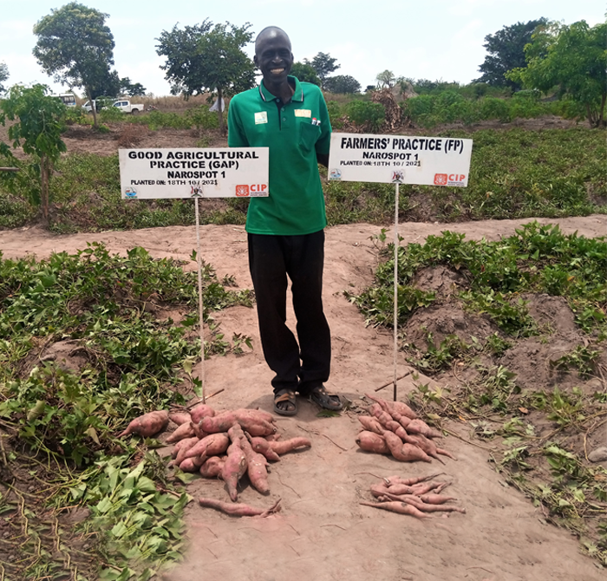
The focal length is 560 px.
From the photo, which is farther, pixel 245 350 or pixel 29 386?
pixel 245 350

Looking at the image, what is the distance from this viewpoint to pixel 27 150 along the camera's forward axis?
7.85m

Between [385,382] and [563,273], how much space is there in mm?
2429

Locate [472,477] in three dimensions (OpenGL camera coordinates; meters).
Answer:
(0.93, -1.03, -3.05)

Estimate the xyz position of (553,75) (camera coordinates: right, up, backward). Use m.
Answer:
(9.06, 7.80, -20.11)

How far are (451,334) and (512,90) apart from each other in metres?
35.5

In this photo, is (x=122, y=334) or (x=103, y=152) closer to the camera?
(x=122, y=334)

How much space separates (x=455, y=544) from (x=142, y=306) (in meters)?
3.54

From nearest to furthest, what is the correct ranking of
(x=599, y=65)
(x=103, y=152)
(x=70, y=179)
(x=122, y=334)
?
(x=122, y=334) < (x=70, y=179) < (x=103, y=152) < (x=599, y=65)

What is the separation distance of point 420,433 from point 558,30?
24099mm

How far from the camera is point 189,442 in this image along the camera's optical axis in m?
3.03

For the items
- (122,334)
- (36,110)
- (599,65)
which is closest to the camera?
(122,334)

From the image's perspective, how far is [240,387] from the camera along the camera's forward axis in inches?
156

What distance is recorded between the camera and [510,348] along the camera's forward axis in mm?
4555

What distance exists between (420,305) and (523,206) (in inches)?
205

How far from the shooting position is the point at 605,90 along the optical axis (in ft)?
62.7

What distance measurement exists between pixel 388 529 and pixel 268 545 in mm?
561

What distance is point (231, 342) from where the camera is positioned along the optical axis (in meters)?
4.77

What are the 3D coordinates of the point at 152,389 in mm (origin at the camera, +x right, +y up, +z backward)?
(-1070, -702, -3928)

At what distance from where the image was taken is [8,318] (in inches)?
184

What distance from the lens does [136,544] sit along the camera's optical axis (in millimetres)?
2365

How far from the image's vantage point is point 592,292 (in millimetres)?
5043

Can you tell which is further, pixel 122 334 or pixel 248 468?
pixel 122 334
